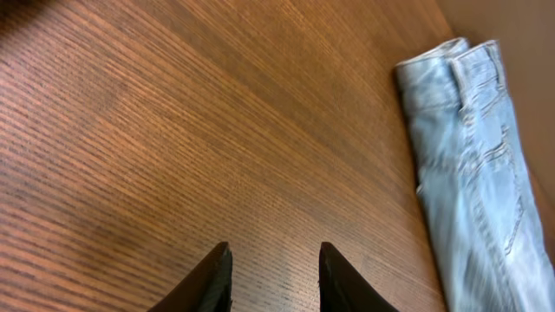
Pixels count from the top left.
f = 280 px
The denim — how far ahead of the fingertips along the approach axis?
11.0cm
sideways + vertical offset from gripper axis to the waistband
Right 12.3cm, then up 3.4cm
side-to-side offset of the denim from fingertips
Right 15.1cm
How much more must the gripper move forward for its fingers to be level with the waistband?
14.2cm
